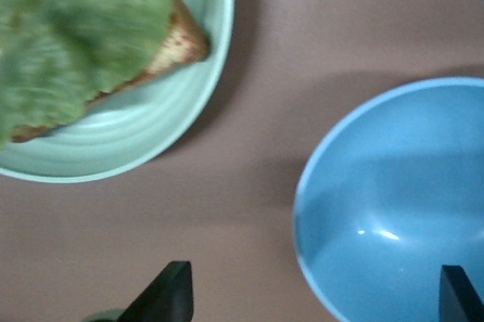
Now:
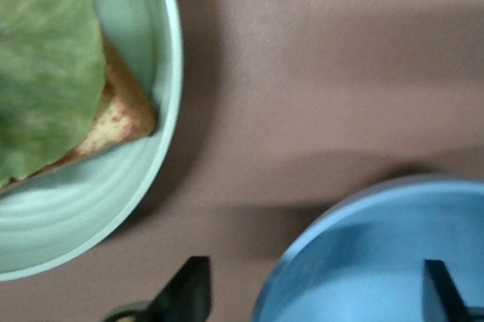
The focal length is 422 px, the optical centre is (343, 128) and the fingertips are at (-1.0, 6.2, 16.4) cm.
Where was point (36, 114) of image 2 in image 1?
[114, 40]
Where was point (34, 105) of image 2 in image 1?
[112, 32]
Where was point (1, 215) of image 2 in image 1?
[80, 132]
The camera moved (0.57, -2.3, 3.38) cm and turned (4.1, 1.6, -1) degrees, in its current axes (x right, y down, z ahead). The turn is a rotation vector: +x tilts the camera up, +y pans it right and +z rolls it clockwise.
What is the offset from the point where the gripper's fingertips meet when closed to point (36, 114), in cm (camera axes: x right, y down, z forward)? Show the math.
In image 1: (114, 40)
Lens distortion: small
Without the rotation = (114, 40) rotated by (-4.1, -1.6, 1) degrees = (103, 66)
Parallax in x = 103 - 36 = 67 px
Pixels from centre = 103 - 343 = -240 px
Depth = (focal length * move right - pixels from centre * move ahead) / parallax = (422 * 0.57 - (-240) * 3.38) / 67 = (240.54 - (-811.2)) / 67 = 1051.74 / 67 = 15.7 cm
Right of the camera ≈ -11.6 cm
Down from the camera ≈ -0.5 cm
Offset = (right, down, depth) - fingertips = (-11.6, -0.5, 15.7) - (-1.0, 6.2, 16.4) = (-10.6, -6.7, -0.7) cm
Between the fingers? no
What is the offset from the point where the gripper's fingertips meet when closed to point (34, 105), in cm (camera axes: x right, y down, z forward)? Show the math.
In image 1: (112, 32)
Lens distortion: small
Without the rotation = (112, 32) rotated by (-4.1, -1.6, 1) degrees = (101, 58)
Parallax in x = 101 - 34 = 67 px
Pixels from centre = 101 - 343 = -242 px
Depth = (focal length * move right - pixels from centre * move ahead) / parallax = (422 * 0.57 - (-242) * 3.38) / 67 = (240.54 - (-817.96)) / 67 = 1058.5 / 67 = 15.8 cm
Right of the camera = (x - centre x) * depth / focal length = (34 - 343) * 15.8 / 422 = -11.6 cm
Down from the camera = (y - centre y) * depth / focal length = (105 - 128) * 15.8 / 422 = -0.9 cm
Offset = (right, down, depth) - fingertips = (-11.6, -0.9, 15.8) - (-1.0, 6.2, 16.4) = (-10.6, -7.1, -0.6) cm
Between the fingers? no
